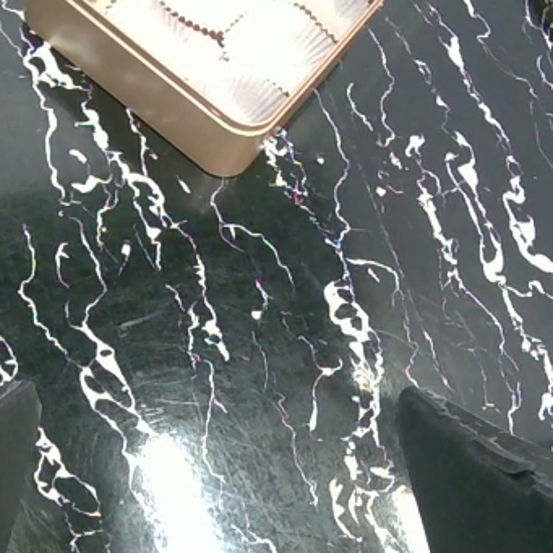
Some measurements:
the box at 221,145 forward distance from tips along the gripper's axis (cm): 24.7
